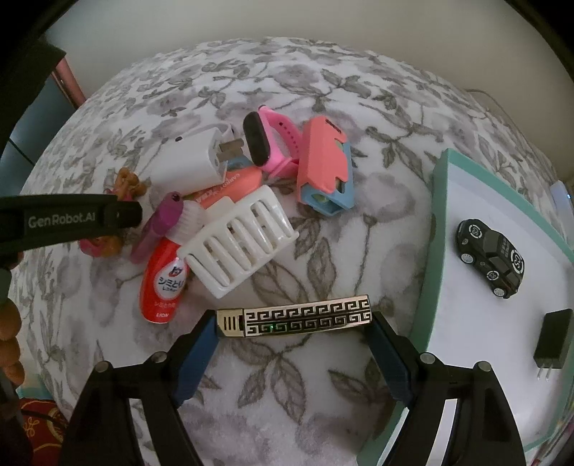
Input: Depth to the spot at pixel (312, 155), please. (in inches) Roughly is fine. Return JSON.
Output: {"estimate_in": 5}
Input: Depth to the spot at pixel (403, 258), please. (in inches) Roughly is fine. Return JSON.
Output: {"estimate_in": 5}
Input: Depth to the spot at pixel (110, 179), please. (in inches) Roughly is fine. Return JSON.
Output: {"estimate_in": 7}
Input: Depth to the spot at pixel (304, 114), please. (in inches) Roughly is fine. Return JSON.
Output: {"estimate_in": 7}
